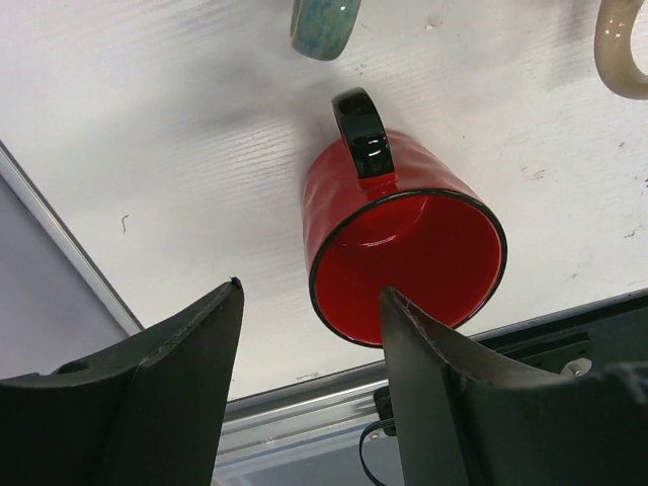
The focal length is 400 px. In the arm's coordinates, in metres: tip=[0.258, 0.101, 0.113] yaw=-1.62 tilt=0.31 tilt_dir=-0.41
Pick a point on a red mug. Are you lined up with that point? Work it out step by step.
Red mug: pixel (406, 253)
Where the gripper would land: (304, 253)
Offset right in the image ≈ 0.065 m
Offset up in the image ≈ -0.042 m
Image right, in the arm's axes = (cos(yaw), sin(yaw)) = (cos(-1.62), sin(-1.62)) = (-0.049, -0.999)
Image up, in the arm's axes = (-sin(yaw), cos(yaw)) = (0.999, -0.049)
Move = offset right * image right + offset up * image up = 0.065 * (-0.049, -0.999) + (-0.042) * (0.999, -0.049) = (-0.045, -0.063) m
Target = tip + move = (0.258, 0.101) + (-0.045, -0.063) = (0.213, 0.038) m
Distance to move = sqrt((-0.045)^2 + (-0.063)^2) = 0.077 m
Lined up (within 0.02 m)? 0.077 >= 0.02, so no
